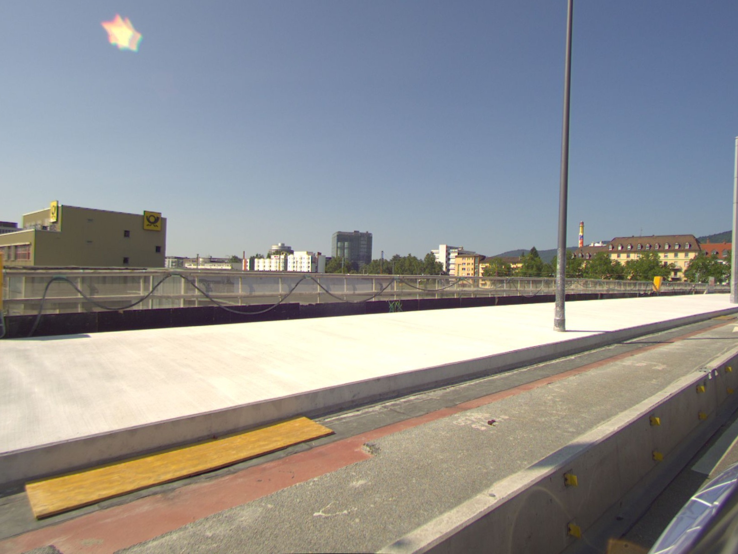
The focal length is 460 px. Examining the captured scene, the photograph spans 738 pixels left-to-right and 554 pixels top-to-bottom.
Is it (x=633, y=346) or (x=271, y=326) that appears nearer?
(x=271, y=326)

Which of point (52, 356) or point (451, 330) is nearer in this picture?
point (52, 356)

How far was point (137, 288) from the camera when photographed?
9.34 m

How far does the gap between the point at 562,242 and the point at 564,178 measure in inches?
57.5

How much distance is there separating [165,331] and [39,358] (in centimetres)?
281

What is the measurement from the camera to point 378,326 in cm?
1055

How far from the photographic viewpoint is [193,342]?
764 centimetres

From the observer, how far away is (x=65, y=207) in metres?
75.9

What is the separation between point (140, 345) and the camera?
7.21 metres

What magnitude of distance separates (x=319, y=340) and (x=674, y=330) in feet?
38.2

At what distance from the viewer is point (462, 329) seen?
411 inches

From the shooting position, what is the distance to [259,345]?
7.57 meters

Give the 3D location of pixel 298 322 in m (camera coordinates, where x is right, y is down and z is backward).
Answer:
(-1.63, 1.02, -10.43)

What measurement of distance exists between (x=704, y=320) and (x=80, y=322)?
2006 cm

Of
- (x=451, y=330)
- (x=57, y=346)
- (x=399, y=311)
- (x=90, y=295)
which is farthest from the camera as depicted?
(x=399, y=311)

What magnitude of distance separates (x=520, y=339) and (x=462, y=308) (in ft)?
21.6

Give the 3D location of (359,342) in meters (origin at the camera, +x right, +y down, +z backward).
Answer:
(-0.18, 1.14, -8.33)

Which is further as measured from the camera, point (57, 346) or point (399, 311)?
point (399, 311)

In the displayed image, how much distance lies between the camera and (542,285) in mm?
22235

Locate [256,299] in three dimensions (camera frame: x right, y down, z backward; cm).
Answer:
(-285, 54, -1138)

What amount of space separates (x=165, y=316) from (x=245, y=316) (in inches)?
76.2

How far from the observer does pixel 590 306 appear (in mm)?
19173

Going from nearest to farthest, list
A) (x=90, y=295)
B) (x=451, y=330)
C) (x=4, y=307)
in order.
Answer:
(x=4, y=307) → (x=90, y=295) → (x=451, y=330)
